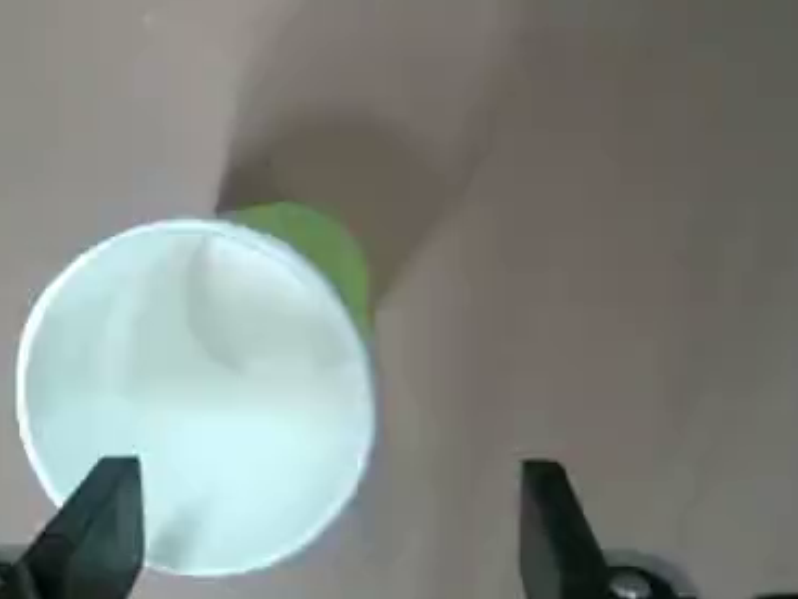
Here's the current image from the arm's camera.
20 centimetres forward along the gripper axis — would that still leave it short of the green cup near (200, 398)?
Answer: Nope
Does the green cup near (200, 398) lie on the left-hand or right-hand side of the gripper?
Answer: left
